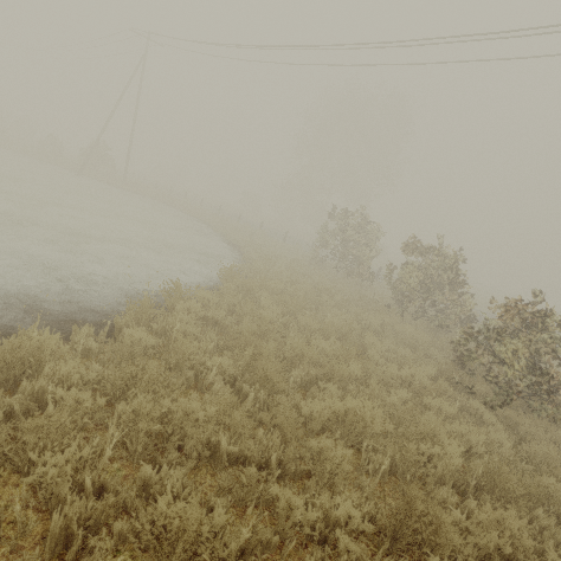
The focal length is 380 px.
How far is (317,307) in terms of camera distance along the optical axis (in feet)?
39.9

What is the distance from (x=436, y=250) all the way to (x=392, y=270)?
6.25 ft

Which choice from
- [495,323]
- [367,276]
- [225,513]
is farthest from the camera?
[367,276]

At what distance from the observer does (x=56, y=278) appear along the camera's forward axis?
8207mm

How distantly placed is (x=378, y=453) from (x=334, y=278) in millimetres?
13106

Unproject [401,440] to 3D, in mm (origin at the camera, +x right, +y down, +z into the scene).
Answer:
(1772, 2346, 5533)

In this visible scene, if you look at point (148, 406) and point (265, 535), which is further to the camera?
point (148, 406)

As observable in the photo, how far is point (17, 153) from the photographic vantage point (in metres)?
32.5

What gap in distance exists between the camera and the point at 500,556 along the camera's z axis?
4045mm

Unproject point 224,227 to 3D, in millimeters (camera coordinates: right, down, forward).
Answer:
(-3615, -3371, 24305)

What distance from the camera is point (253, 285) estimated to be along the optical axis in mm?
10463

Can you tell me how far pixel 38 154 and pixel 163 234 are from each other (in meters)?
24.7

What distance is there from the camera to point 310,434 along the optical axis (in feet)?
17.2

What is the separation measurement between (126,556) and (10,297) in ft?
17.9

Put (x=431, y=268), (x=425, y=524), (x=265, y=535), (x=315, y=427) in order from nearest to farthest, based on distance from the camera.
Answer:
(x=265, y=535)
(x=425, y=524)
(x=315, y=427)
(x=431, y=268)

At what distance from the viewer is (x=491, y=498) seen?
15.9 feet

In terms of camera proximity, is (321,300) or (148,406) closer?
(148,406)

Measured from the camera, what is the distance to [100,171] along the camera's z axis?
34233 millimetres

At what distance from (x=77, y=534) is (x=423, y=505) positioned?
2977 millimetres

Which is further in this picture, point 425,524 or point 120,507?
point 425,524

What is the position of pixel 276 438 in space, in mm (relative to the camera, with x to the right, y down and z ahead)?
(-48, 1789, 4257)

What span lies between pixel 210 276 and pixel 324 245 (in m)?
8.22

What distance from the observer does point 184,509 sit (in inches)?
109
